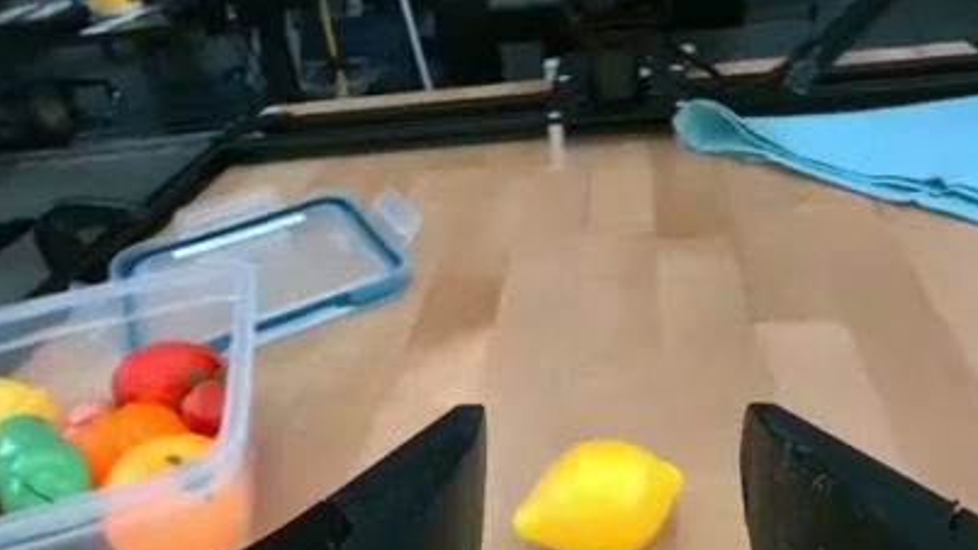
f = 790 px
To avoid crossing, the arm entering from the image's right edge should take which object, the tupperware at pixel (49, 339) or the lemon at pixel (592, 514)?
the lemon

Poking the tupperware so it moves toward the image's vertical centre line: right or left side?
left

